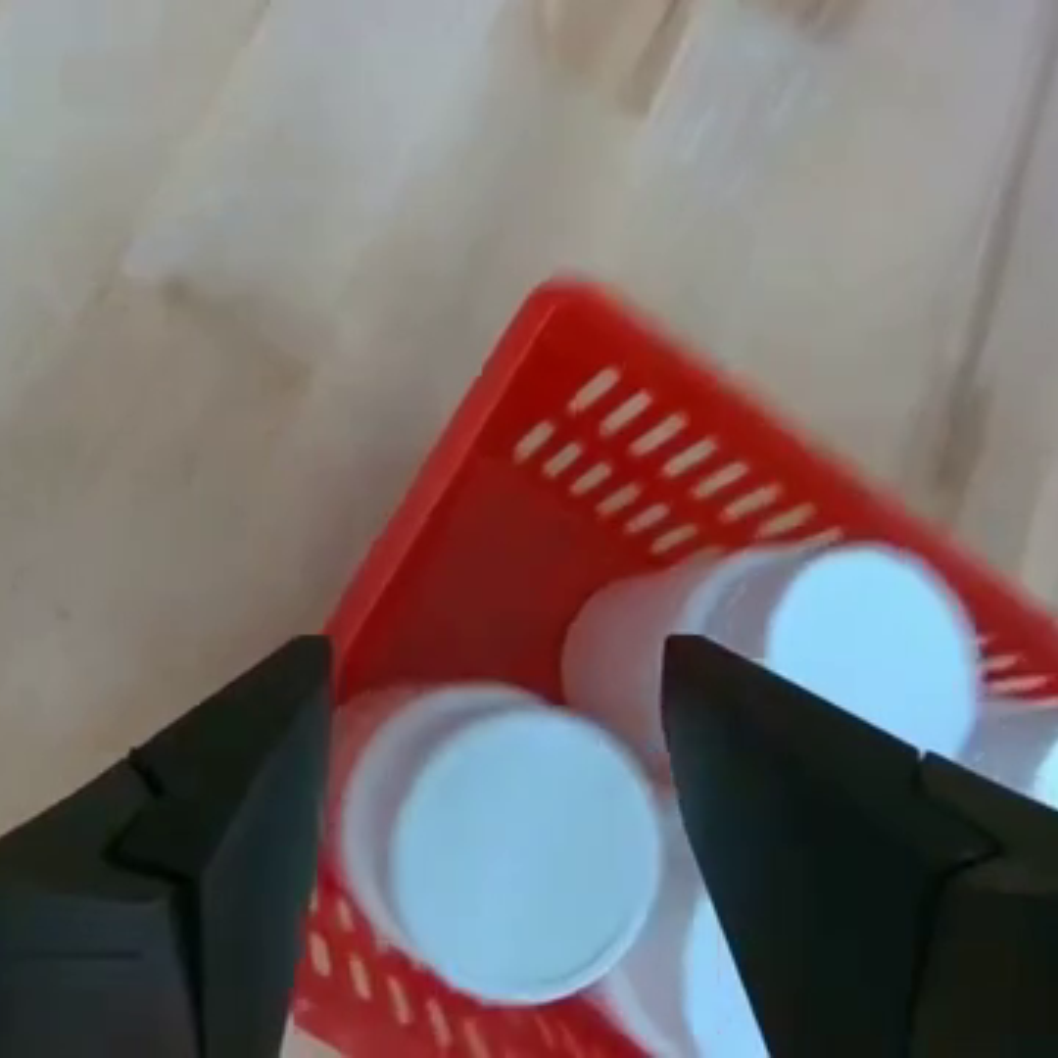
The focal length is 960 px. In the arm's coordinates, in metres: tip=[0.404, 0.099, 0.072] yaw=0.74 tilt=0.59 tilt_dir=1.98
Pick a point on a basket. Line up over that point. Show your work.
Basket: pixel (606, 468)
Spot straight below the gripper: (487, 690)
Offset right in the image ≈ 0.033 m
Offset up in the image ≈ 0.040 m
Image right, in the arm's axes = (cos(yaw), sin(yaw)) = (cos(0.74), sin(0.74)) = (0.738, 0.674)
Image up, in the arm's axes = (-sin(yaw), cos(yaw)) = (-0.674, 0.738)
Move = offset right × image right + offset up × image up = 0.033 × (0.738, 0.674) + 0.040 × (-0.674, 0.738) = (-0.003, 0.052) m
New position = tip + move = (0.404, 0.099) + (-0.003, 0.052) = (0.401, 0.151) m
Distance to move = √((-0.003)² + 0.052²) = 0.052 m
Already lined up (within 0.02 m)? 0.052 ≥ 0.02, so no
